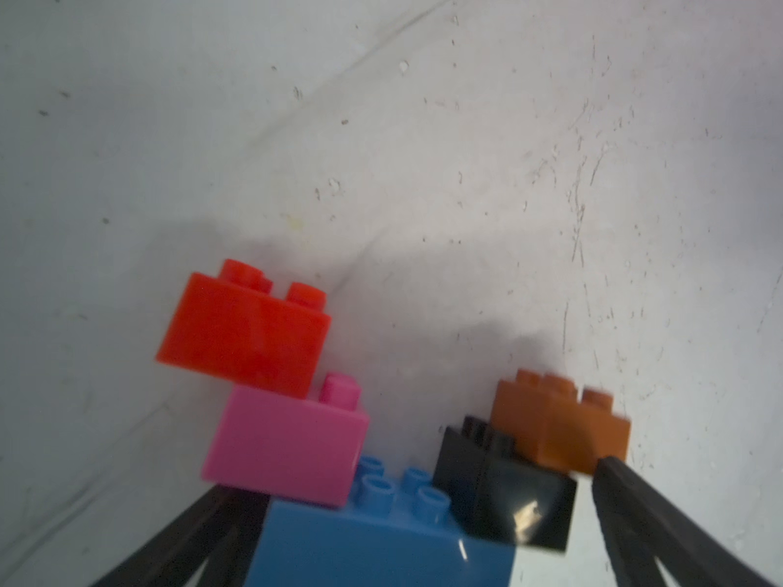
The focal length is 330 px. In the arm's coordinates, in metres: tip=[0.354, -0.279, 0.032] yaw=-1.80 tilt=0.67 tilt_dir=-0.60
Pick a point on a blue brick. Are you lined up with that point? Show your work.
Blue brick: at (392, 539)
Where the gripper would land if lowered vertically: (420, 453)
Error right in the image: about -0.014 m
Error up in the image: about -0.009 m
Image right, in the arm's axes = (cos(yaw), sin(yaw)) = (cos(-1.80), sin(-1.80)) = (-0.227, -0.974)
Image up, in the arm's axes = (-sin(yaw), cos(yaw)) = (0.974, -0.227)
Move = error right * image right + error up * image up = -0.014 * (-0.227, -0.974) + (-0.009) * (0.974, -0.227) = (-0.006, 0.016) m
New position = tip + move = (0.354, -0.279) + (-0.006, 0.016) = (0.348, -0.263) m
Distance to move = sqrt((-0.006)^2 + 0.016^2) = 0.017 m
Lined up (within 0.02 m)? 0.017 < 0.02, so yes
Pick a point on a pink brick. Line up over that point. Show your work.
Pink brick: at (287, 443)
Where the gripper would land if lowered vertically: (420, 453)
Error right in the image: about -0.040 m
Error up in the image: about 0.013 m
Image right, in the arm's axes = (cos(yaw), sin(yaw)) = (cos(-1.80), sin(-1.80)) = (-0.227, -0.974)
Image up, in the arm's axes = (-sin(yaw), cos(yaw)) = (0.974, -0.227)
Move = error right * image right + error up * image up = -0.040 * (-0.227, -0.974) + 0.013 * (0.974, -0.227) = (0.022, 0.036) m
New position = tip + move = (0.354, -0.279) + (0.022, 0.036) = (0.376, -0.243) m
Distance to move = sqrt(0.022^2 + 0.036^2) = 0.042 m
Lined up before moving (within 0.02 m)? 0.042 >= 0.02, so no
